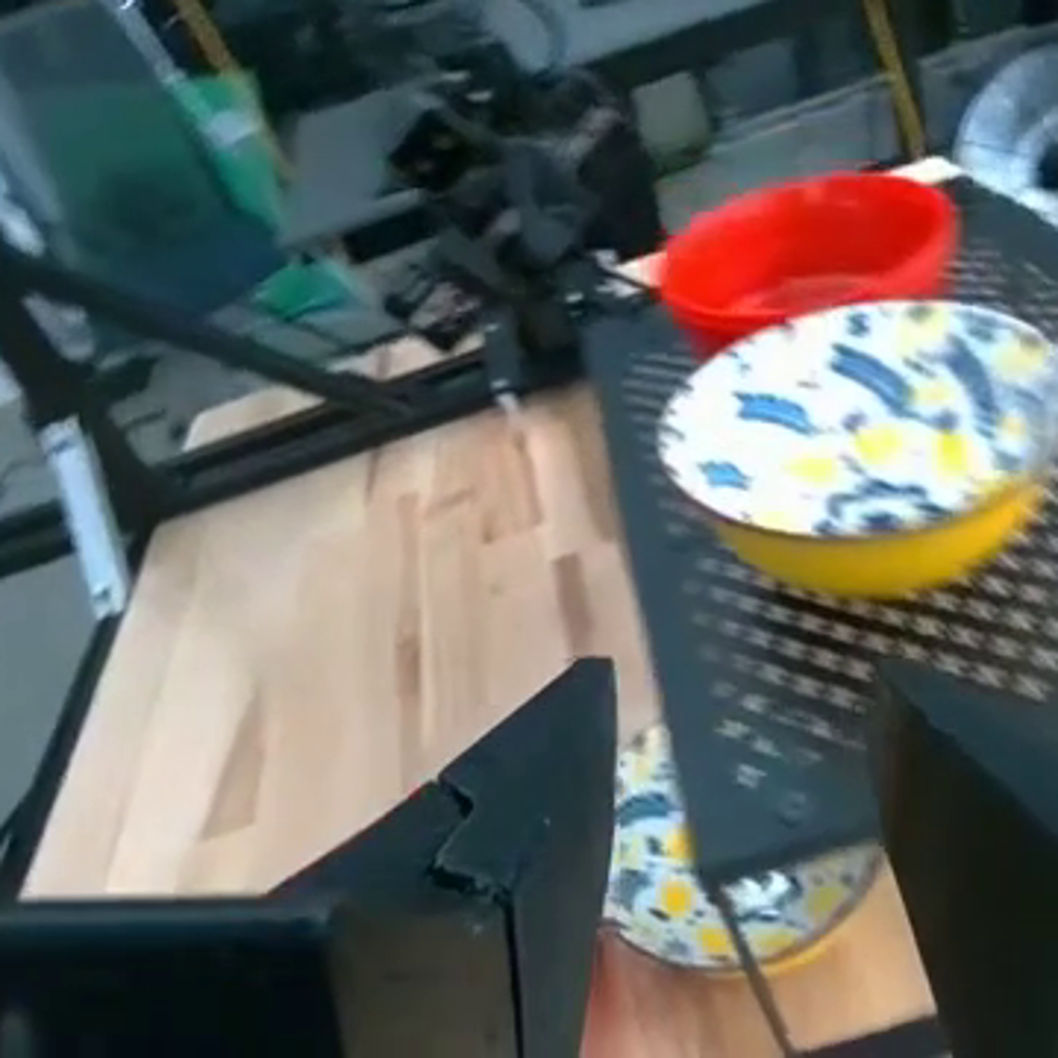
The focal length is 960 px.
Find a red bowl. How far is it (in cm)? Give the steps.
Location: (830, 239)
Opposite edges: (663, 292), (955, 213)
Size in pixels = sqrt((955 - 663)^2 + (292 - 213)^2) = 302 px
Physical size: about 12.0 cm
Distance = focal length * physical size / size in pixels = 960 * 12.0 / 302 = 38.1 cm
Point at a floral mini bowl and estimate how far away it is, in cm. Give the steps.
Location: (862, 430)
Opposite edges: (701, 369), (1036, 504)
Size in pixels = sqrt((1036 - 701)^2 + (504 - 369)^2) = 361 px
Physical size: about 11.6 cm
Distance = focal length * physical size / size in pixels = 960 * 11.6 / 361 = 30.8 cm
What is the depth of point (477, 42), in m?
0.579
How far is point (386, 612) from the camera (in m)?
0.614
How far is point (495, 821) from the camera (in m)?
0.068
